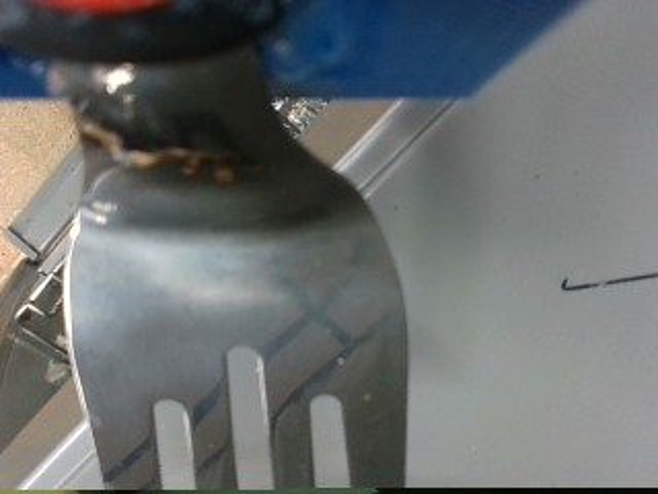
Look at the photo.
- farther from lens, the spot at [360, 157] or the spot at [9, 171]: spot at [9, 171]
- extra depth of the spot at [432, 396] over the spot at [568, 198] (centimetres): 2.7
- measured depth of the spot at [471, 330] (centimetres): 17.5
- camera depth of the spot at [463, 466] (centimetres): 19.9
